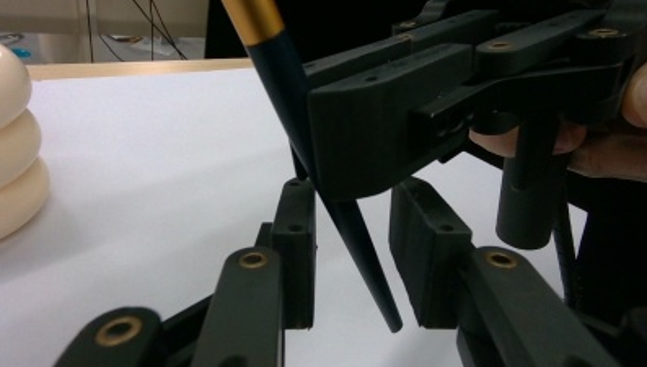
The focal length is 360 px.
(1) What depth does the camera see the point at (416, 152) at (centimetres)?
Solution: 6.2cm
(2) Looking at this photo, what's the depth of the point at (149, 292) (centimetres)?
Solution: 20.2cm
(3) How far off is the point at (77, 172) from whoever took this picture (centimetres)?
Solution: 26.8cm
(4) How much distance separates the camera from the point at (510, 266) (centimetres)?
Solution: 7.8cm
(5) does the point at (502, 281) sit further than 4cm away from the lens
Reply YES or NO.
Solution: YES
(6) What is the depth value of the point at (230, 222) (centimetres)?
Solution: 26.7cm
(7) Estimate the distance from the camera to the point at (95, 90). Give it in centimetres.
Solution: 37.8cm
